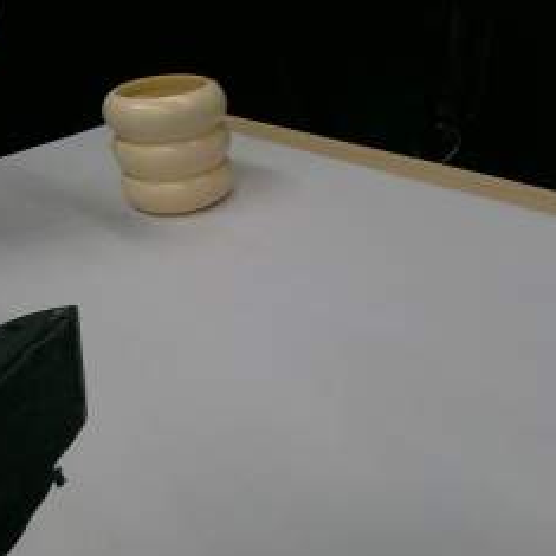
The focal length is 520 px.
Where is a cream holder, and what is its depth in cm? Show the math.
Location: (164, 110)
Opposite edges: (111, 150), (229, 138)
Span in the image = √((229 - 111)² + (150 - 138)²) = 119 px
Physical span ≈ 9.9 cm
Distance = focal length × physical span / span in the image = 520 × 9.9 / 119 = 43.3 cm
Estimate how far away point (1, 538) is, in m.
0.070
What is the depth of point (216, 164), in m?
0.443
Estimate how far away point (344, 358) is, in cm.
29.3
